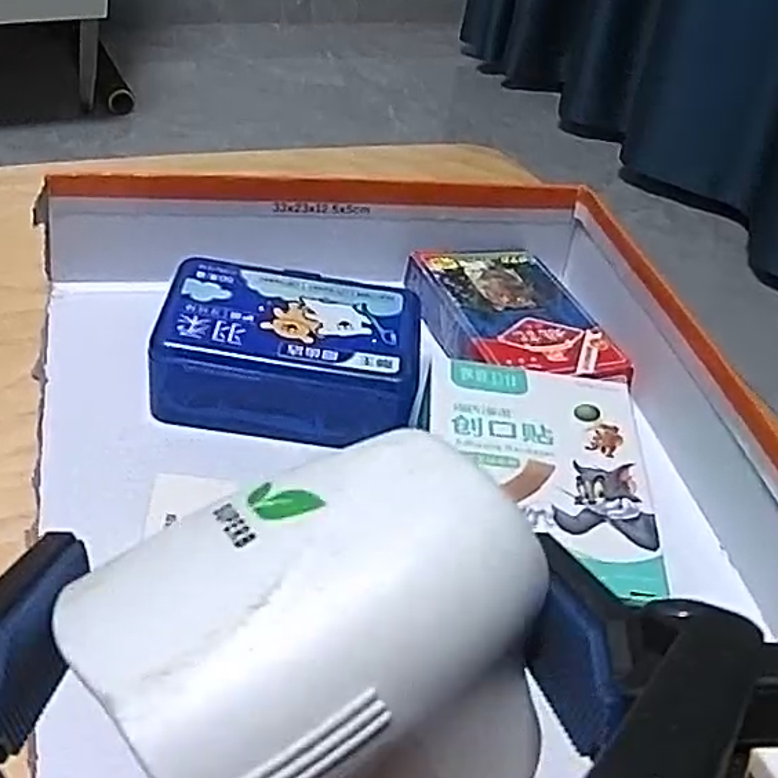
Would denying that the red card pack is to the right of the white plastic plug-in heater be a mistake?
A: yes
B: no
A: yes
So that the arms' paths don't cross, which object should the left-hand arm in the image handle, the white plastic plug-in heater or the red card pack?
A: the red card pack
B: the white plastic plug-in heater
B: the white plastic plug-in heater
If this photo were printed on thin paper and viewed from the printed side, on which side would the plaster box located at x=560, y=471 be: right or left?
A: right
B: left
A: right
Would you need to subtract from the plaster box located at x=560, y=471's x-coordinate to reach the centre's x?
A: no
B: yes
B: yes
